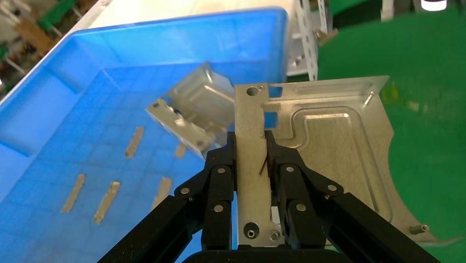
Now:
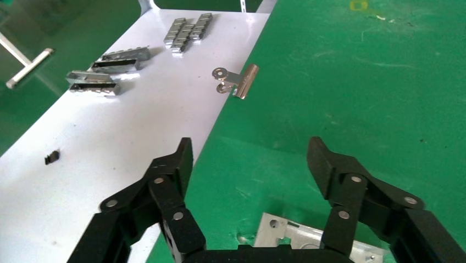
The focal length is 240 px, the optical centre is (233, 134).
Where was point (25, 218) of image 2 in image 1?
out of view
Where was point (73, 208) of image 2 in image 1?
out of view
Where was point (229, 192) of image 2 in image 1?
out of view
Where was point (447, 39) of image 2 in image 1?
out of view
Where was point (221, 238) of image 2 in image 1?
out of view
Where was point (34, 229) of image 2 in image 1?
out of view
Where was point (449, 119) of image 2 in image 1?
out of view
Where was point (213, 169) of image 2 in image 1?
out of view
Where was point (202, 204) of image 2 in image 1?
out of view
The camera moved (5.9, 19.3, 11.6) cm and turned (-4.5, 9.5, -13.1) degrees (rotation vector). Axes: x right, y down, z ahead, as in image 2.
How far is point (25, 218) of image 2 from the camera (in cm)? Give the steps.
Match in image 1: out of view, so can't triangulate
Depth ≈ 39.2 cm
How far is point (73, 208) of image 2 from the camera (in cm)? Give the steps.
Match in image 1: out of view, so can't triangulate
Depth ≈ 39.1 cm
